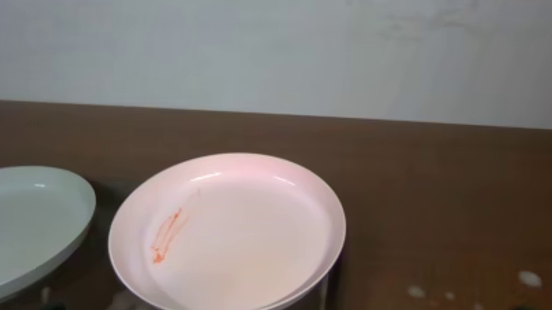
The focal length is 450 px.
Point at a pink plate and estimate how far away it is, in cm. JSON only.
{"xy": [227, 236], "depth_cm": 37.7}
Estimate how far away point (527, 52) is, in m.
0.547
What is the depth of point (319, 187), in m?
0.401
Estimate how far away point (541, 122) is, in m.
0.586
